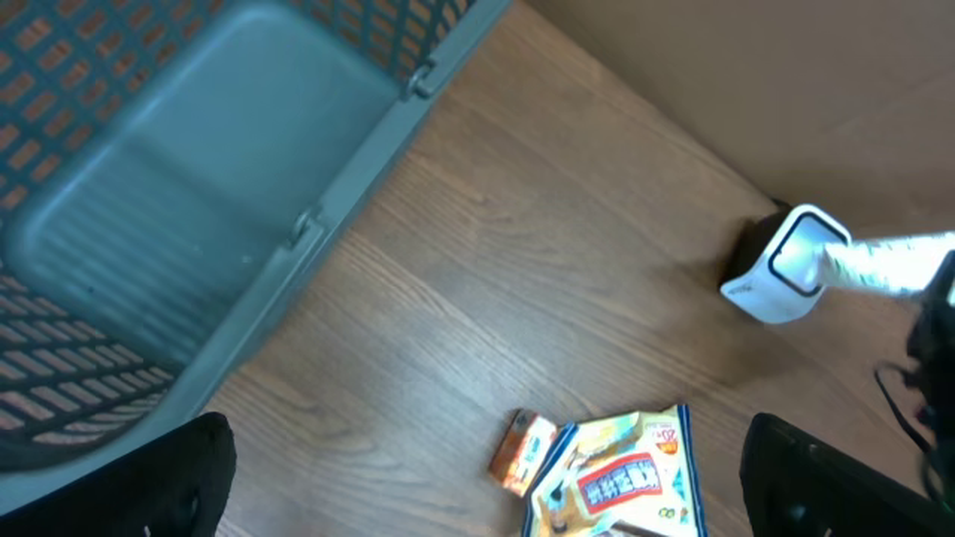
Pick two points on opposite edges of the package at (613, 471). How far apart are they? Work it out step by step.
Real size ≈ 16.6 cm
Opposite edges: (540, 471), (696, 471)
Size in the image = 696 - 540 = 156 px
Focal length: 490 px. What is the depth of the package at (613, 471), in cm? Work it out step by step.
Distance = focal length · real size / size in the image = 490 · 16.6 / 156 = 52.1 cm
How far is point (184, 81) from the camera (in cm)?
47.4
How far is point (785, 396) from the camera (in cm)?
60.2
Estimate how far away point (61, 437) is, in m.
0.236
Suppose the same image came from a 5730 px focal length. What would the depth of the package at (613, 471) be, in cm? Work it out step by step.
Distance = focal length · real size / size in the image = 5730 · 16.6 / 156 = 609.7 cm
